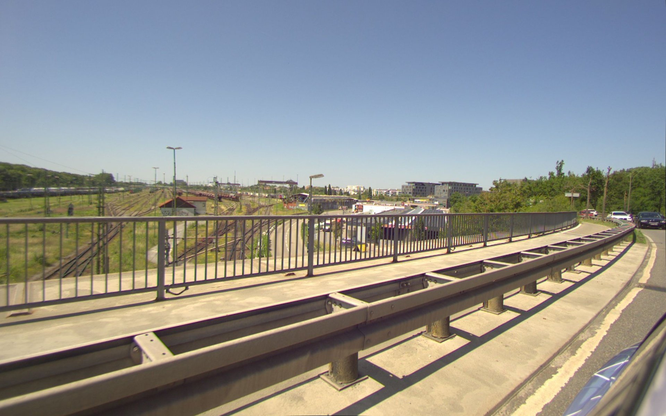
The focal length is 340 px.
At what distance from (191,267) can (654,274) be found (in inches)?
1667

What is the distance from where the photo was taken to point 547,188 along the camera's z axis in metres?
62.6

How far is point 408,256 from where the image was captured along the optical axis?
792cm

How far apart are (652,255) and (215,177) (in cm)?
5061

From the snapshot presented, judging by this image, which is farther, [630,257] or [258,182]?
[258,182]

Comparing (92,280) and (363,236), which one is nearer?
(363,236)

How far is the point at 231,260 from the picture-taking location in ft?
156

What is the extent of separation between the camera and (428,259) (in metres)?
7.61

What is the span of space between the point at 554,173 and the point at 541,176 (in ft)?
38.0

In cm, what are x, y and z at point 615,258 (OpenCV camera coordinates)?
(745, 136, 894)

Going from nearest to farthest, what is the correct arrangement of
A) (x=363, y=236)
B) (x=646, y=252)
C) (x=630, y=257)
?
(x=363, y=236)
(x=630, y=257)
(x=646, y=252)

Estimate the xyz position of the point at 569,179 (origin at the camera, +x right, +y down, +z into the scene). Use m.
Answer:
(36.54, -3.64, 52.34)

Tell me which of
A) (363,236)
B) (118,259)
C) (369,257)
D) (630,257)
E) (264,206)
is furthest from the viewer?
(264,206)

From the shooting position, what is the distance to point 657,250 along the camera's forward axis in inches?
474

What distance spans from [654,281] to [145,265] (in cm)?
4578

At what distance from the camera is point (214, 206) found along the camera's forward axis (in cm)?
5294

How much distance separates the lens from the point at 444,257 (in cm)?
810

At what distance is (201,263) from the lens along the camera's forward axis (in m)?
43.9

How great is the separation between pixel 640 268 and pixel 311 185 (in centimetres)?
1397

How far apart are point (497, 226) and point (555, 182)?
206ft

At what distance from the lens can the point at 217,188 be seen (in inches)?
2095

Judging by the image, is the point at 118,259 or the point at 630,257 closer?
the point at 630,257

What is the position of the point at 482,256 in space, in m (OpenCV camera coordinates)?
(3.79, 1.23, 8.45)
